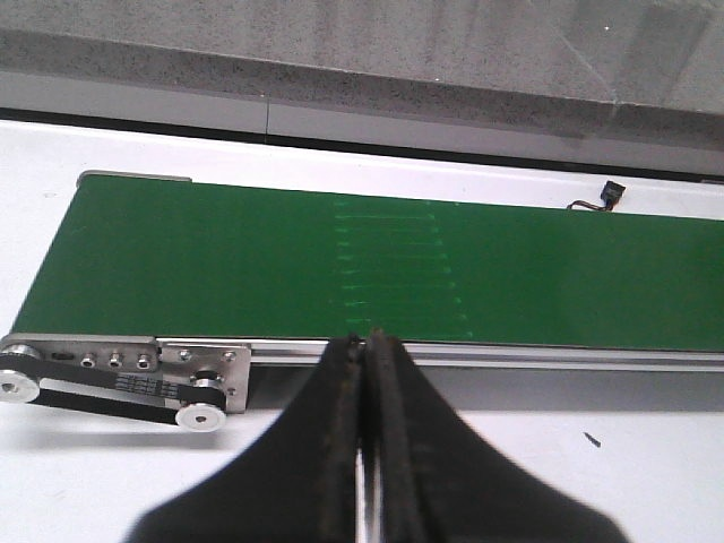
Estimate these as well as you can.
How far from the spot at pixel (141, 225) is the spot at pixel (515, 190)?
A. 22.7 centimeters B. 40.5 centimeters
B.
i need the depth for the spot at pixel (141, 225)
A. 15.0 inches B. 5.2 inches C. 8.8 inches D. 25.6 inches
A.
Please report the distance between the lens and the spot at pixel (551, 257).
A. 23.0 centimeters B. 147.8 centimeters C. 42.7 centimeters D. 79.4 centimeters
C.
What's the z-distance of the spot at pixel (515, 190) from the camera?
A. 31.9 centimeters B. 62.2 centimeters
B.
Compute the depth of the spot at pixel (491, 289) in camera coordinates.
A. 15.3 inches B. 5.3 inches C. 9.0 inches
A.
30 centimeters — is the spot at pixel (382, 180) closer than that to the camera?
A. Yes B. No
B.
